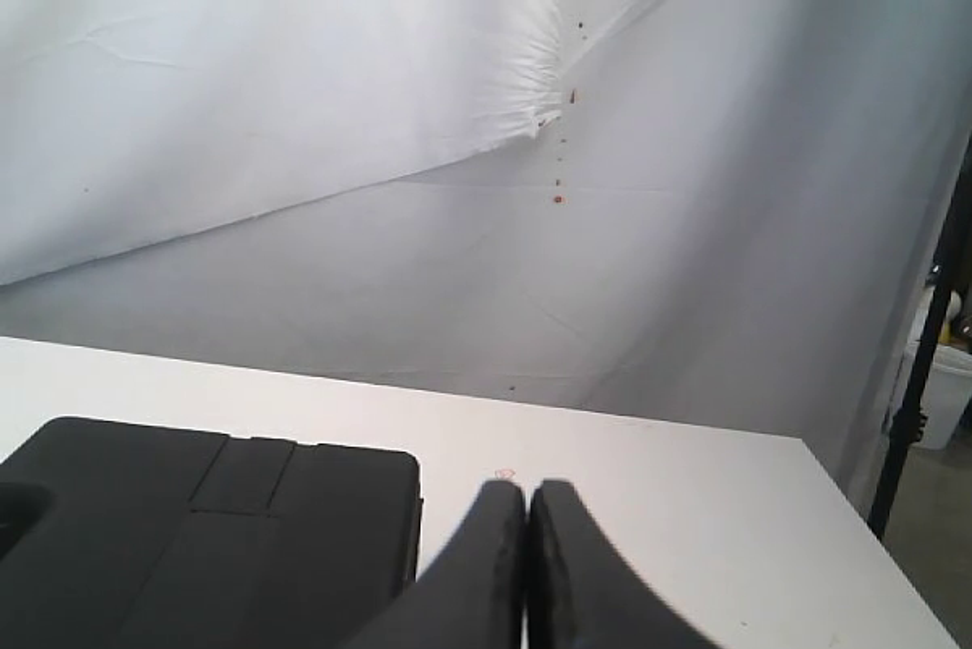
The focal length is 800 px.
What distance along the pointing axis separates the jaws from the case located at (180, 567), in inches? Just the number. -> 8
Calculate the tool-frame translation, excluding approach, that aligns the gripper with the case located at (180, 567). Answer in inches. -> left 6 and down 6
